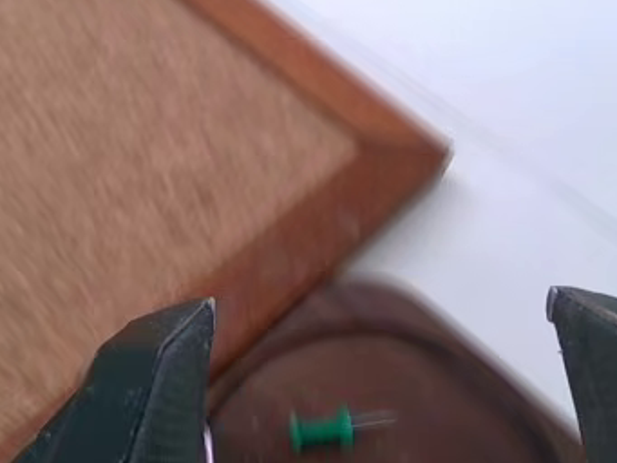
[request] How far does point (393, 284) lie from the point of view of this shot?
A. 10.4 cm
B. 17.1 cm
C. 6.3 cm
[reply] B
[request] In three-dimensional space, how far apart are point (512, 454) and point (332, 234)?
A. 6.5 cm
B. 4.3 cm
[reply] A
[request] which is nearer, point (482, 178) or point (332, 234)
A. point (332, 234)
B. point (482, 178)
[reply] A
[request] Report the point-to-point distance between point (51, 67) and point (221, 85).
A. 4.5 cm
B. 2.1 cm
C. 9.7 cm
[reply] A
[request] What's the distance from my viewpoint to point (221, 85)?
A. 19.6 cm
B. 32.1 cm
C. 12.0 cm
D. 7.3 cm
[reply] A
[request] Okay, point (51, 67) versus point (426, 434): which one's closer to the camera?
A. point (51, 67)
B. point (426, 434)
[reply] B
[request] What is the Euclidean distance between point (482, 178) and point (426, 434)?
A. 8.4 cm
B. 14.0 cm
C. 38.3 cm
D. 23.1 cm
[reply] A
